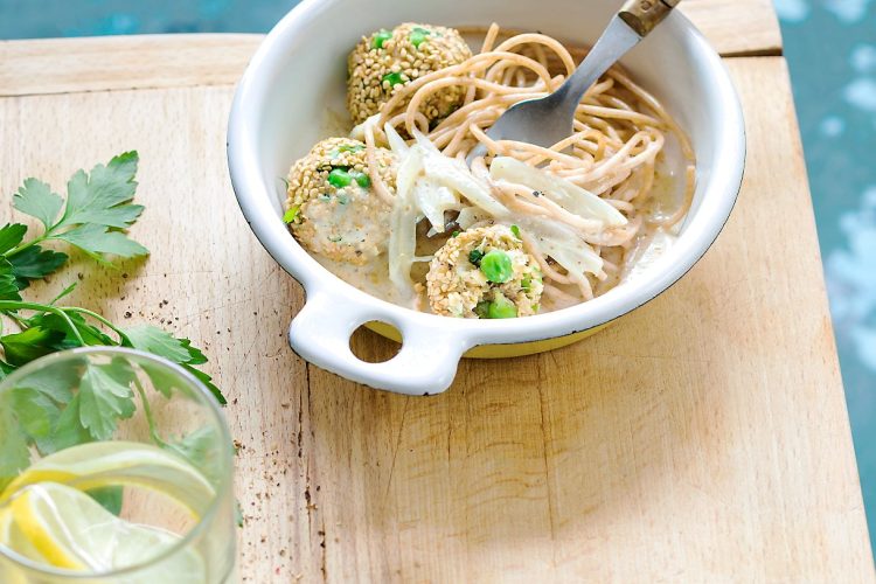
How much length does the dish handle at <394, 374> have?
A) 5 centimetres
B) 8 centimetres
A) 5 centimetres

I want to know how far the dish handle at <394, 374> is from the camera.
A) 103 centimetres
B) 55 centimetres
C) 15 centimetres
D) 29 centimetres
B) 55 centimetres

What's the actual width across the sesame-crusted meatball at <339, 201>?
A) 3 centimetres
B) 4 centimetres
B) 4 centimetres

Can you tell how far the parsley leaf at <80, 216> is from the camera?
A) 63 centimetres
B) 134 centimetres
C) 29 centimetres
A) 63 centimetres

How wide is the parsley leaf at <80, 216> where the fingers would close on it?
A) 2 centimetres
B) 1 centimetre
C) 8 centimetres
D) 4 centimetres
D) 4 centimetres

